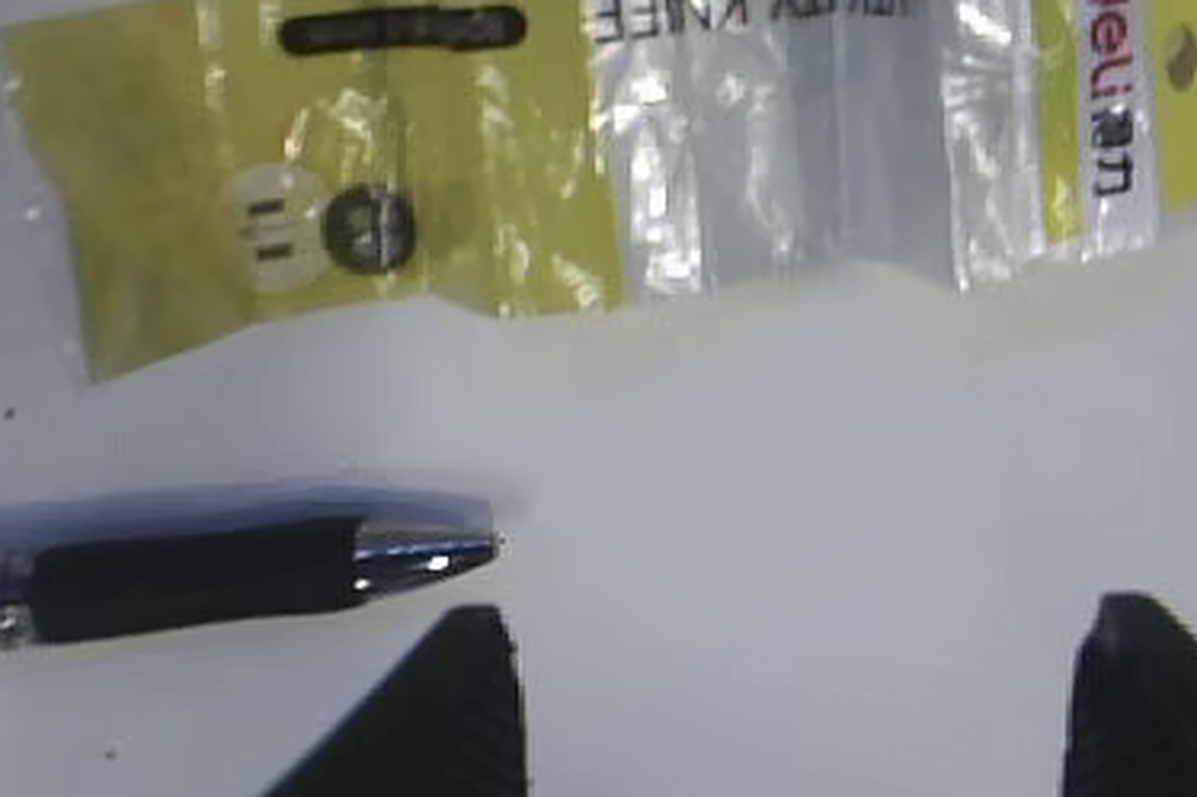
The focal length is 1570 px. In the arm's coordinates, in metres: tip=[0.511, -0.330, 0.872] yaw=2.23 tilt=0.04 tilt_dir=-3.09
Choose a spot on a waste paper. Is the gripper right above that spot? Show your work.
Waste paper: at (635, 120)
Spot straight below the gripper: (760, 287)
Offset right in the image ≈ -0.014 m
Offset up in the image ≈ 0.024 m
Image right, in the arm's axes = (cos(yaw), sin(yaw)) = (cos(2.23), sin(2.23)) = (-0.612, 0.790)
Image up, in the arm's axes = (-sin(yaw), cos(yaw)) = (-0.790, -0.612)
Move = offset right × image right + offset up × image up = -0.014 × (-0.612, 0.790) + 0.024 × (-0.790, -0.612) = (-0.010, -0.026) m
New position = tip + move = (0.511, -0.330) + (-0.010, -0.026) = (0.501, -0.356) m
Length of the move = √((-0.010)² + (-0.026)²) = 0.028 m
Lined up (within 0.02 m)? 0.028 ≥ 0.02, so no
